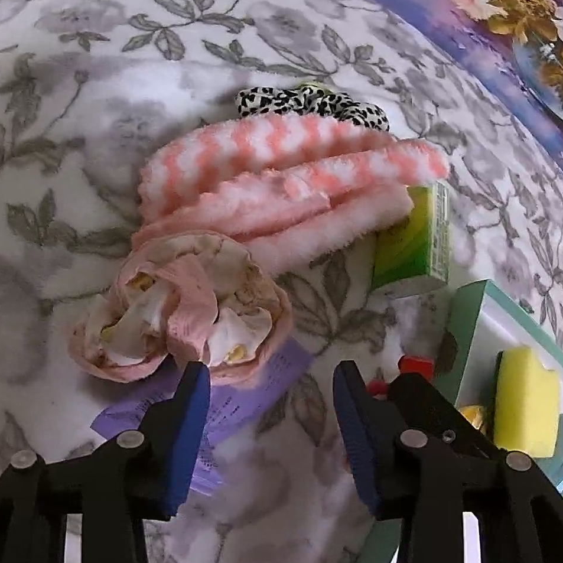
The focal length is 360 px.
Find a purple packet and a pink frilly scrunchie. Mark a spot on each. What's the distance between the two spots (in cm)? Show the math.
Purple packet: at (236, 392), depth ≈ 14.9 cm
Pink frilly scrunchie: at (182, 315), depth ≈ 12.4 cm
Gap across the image ≈ 3.9 cm
Depth gap = 14.9 - 12.4 = 2.5 cm
Distance = sqrt(gap across the image^2 + depth gap^2) = sqrt(3.9^2 + 2.5^2) = 4.6 cm
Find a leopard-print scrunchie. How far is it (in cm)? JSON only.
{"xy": [313, 102], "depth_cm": 20.5}
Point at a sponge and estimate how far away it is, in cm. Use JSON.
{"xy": [528, 398], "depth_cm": 18.2}
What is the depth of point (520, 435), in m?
0.17
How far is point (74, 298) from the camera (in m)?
0.16
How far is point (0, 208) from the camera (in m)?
0.15
